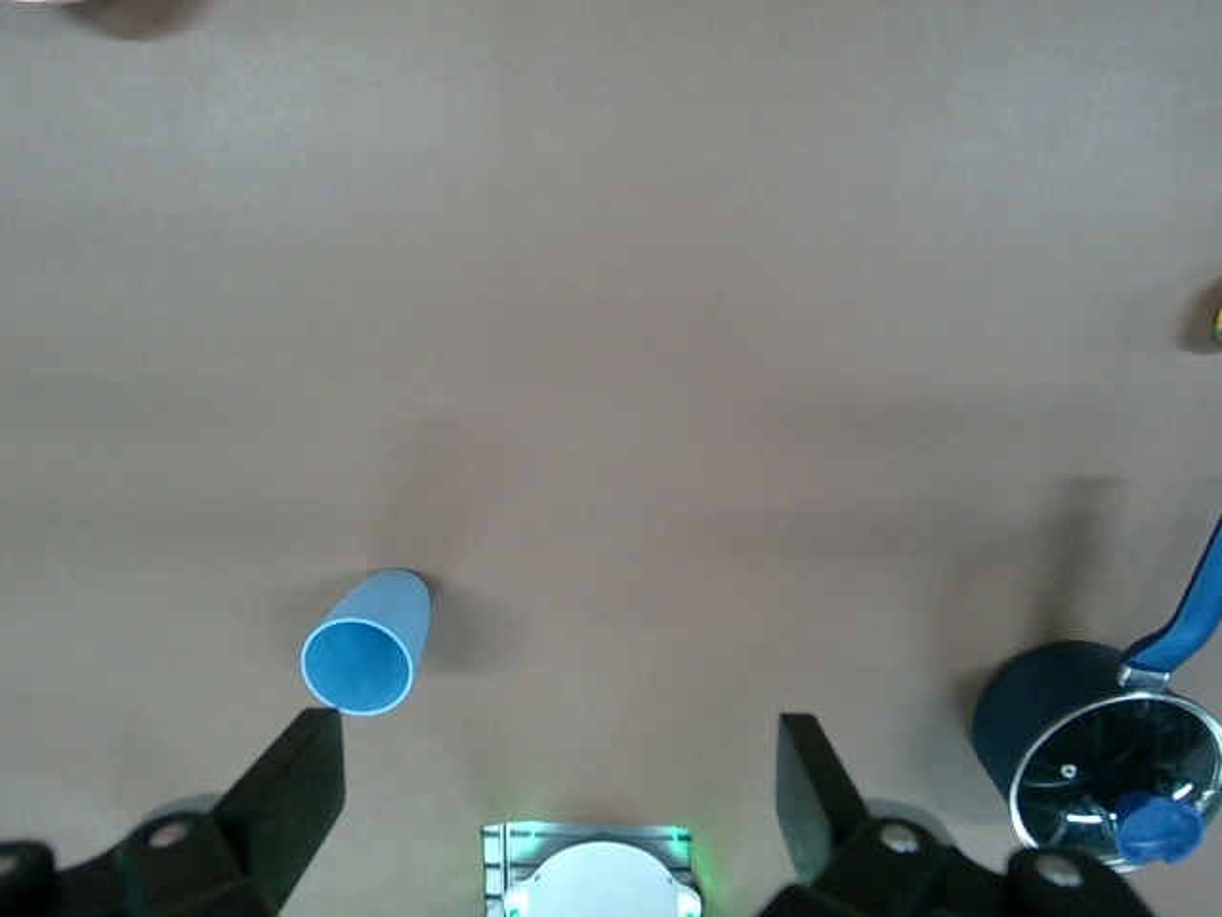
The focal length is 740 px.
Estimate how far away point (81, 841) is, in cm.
69.4
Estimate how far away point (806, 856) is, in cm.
12.5
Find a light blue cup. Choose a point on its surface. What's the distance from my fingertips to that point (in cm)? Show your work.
Where the fingertips would meet: at (567, 730), depth ≈ 16.4 cm
Light blue cup: at (363, 654), depth ≈ 56.5 cm
Forward = object depth - fingertip depth = 56.5 - 16.4 = 40.1 cm
Right of the fingertips ≈ -18.2 cm
Down from the fingertips ≈ 8.8 cm
Distance = √(forward² + right² + down²) = √(40.1² + (-18.2)² + 8.8²) = 44.9 cm
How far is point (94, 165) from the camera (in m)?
0.51
